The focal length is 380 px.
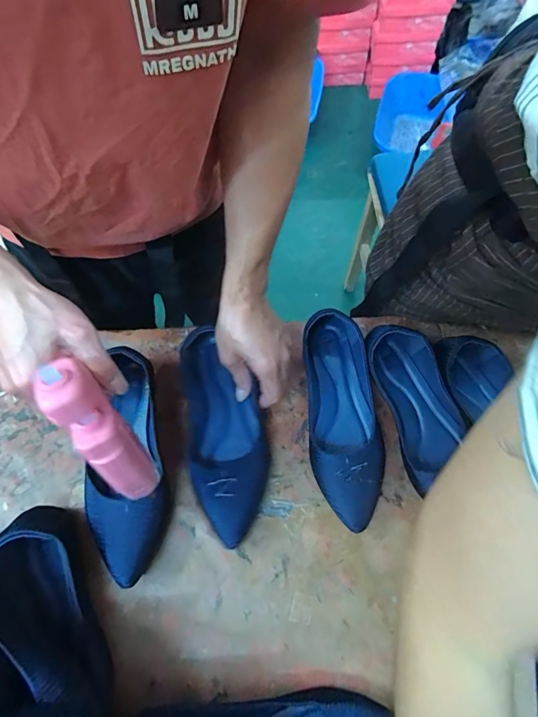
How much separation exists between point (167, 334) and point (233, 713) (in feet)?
1.41

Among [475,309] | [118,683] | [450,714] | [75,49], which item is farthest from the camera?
[475,309]

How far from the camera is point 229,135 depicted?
13.61 inches

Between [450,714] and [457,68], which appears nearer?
[450,714]

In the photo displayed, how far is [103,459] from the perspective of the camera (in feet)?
1.02

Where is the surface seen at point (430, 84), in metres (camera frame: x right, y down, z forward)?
(0.809, -1.367, 1.917)

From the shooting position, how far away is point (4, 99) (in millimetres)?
224

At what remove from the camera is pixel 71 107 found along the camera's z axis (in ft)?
0.79

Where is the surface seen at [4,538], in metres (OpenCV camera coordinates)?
(-0.260, 0.177, 0.377)

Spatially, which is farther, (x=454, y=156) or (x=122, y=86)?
(x=454, y=156)

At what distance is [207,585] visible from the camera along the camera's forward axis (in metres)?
0.41

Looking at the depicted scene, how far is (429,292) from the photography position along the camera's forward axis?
47.8 centimetres

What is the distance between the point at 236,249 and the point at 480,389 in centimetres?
35.8

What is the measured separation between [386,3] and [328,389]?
2.12 meters

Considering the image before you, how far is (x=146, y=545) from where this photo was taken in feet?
1.34

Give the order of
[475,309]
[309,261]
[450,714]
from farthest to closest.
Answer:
[309,261] > [475,309] > [450,714]

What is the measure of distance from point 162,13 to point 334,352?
392 mm

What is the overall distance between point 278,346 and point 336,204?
5.118 feet

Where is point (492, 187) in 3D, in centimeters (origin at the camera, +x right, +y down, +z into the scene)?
(19.3, -14.8, 33.1)

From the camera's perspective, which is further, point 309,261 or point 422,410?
point 309,261

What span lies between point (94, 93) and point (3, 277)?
0.536 ft

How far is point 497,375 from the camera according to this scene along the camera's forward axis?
0.48 metres

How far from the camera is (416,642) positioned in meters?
0.17
